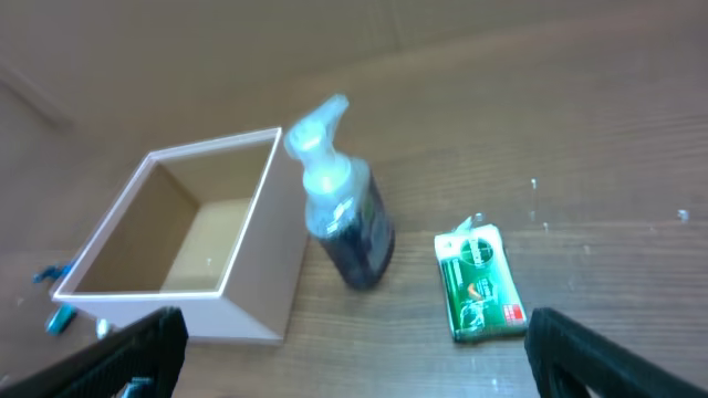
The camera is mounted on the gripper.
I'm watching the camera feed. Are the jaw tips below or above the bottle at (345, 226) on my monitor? below
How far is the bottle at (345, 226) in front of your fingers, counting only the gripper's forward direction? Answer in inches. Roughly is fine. 7
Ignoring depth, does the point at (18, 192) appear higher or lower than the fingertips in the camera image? higher
